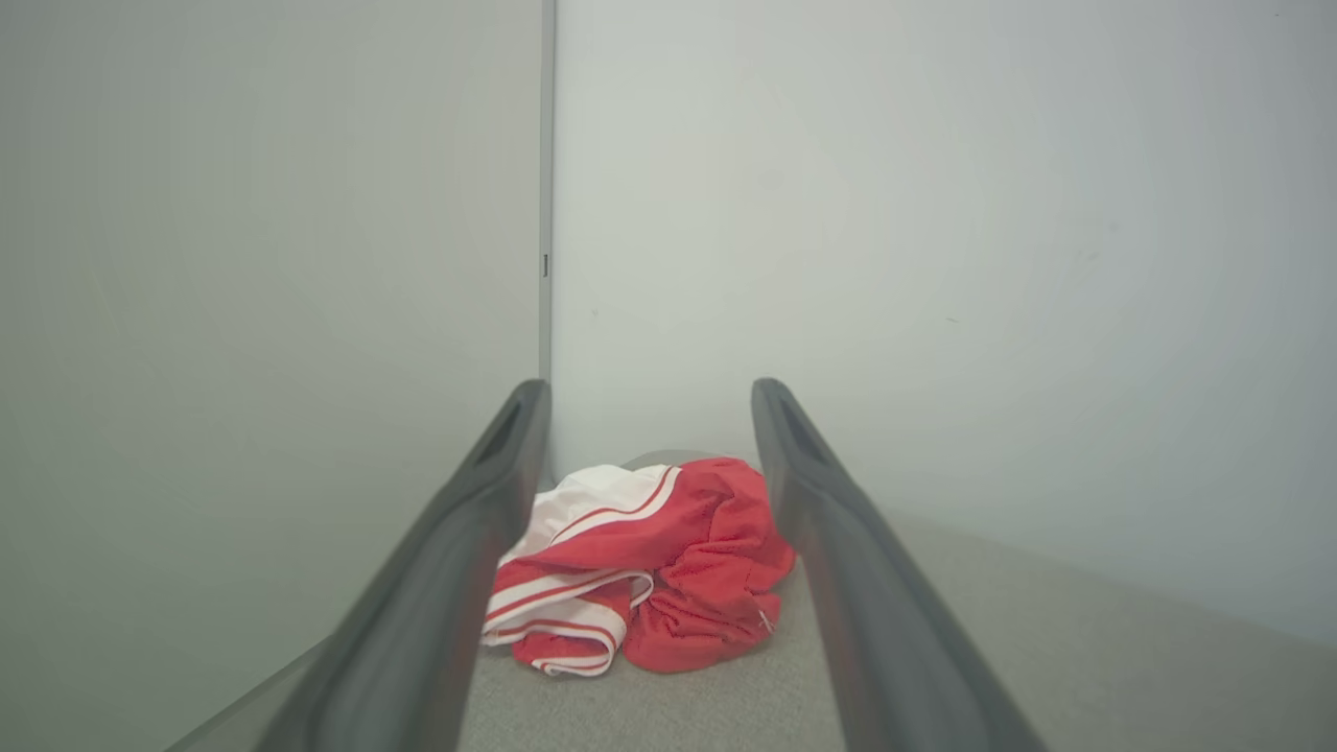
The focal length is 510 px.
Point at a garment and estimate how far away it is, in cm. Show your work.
Pixel: (648, 569)
Edges: (630, 470), (644, 668)
Size in the image = sqrt((644 - 630)**2 + (668 - 470)**2) = 198 px
True size ~ 13.9 cm
Depth = focal length * true size / size in the image = 510 * 13.9 / 198 = 35.8 cm
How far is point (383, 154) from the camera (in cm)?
59.1
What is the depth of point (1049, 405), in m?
0.562
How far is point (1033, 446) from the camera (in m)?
0.579
